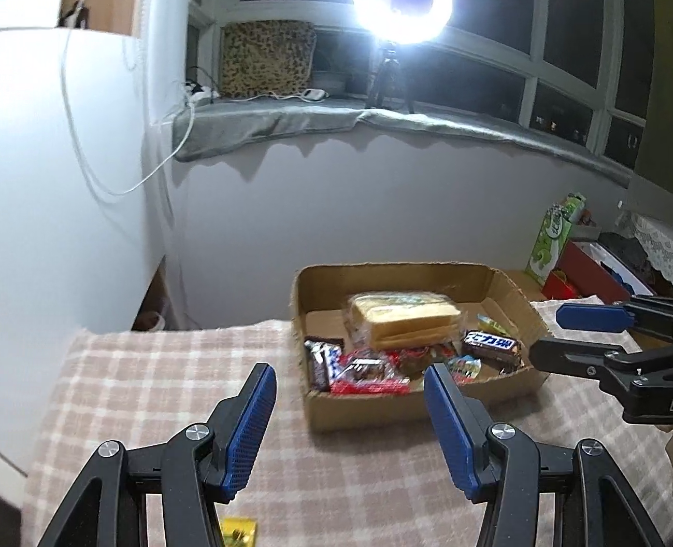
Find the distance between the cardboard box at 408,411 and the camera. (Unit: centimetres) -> 23.8 centimetres
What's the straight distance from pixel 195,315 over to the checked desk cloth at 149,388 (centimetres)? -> 60.2 centimetres
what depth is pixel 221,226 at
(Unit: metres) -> 0.703 metres
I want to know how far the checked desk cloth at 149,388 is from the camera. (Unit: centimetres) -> 26.4 centimetres
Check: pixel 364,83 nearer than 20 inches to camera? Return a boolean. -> False
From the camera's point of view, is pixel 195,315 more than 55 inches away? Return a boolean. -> False
